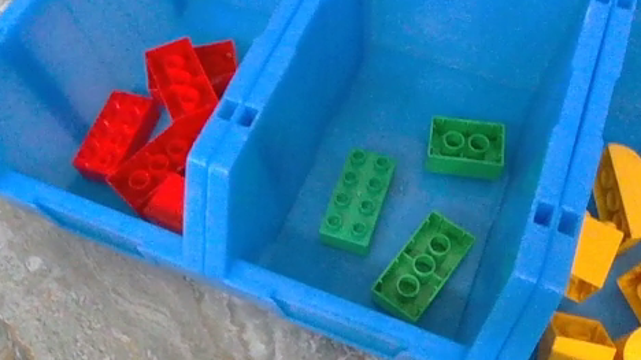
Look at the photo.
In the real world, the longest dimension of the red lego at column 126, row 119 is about 6.7 cm.
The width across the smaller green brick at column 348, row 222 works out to 3.2 cm.
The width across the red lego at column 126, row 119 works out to 3.5 cm.
